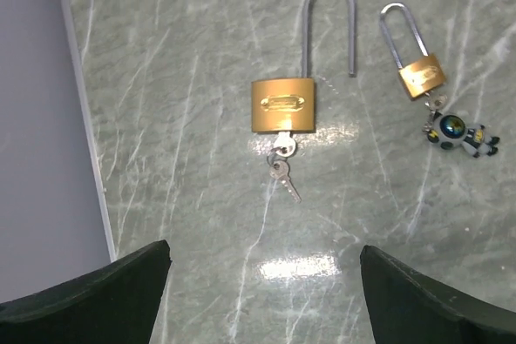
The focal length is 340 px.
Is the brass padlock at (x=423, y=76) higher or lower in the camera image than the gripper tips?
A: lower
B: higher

B

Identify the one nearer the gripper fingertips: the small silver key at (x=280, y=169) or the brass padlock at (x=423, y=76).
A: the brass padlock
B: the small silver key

B

